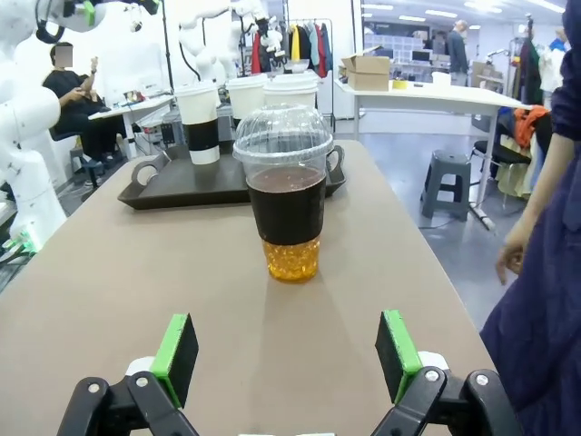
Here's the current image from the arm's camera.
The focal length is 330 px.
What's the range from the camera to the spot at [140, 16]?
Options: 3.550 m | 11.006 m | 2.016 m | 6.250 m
2.016 m

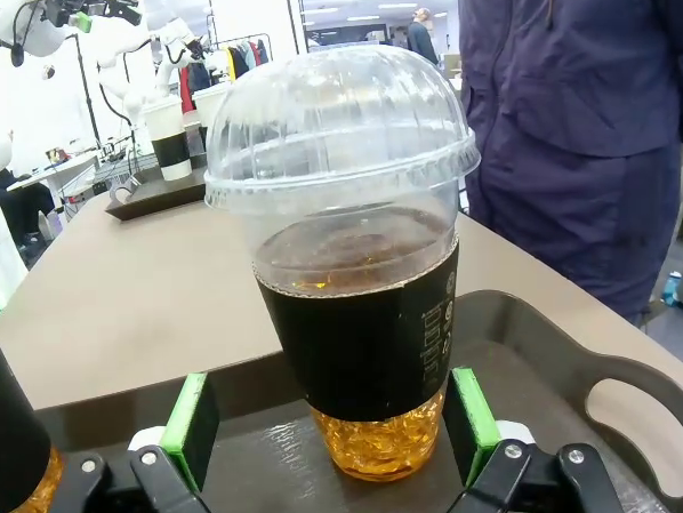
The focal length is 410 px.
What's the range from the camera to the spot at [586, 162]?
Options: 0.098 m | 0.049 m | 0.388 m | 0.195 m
0.388 m

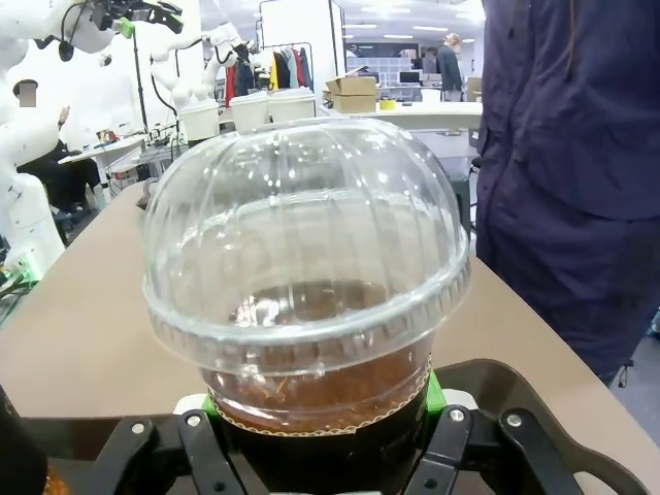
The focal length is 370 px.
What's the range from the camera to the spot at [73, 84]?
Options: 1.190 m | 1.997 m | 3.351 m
1.997 m

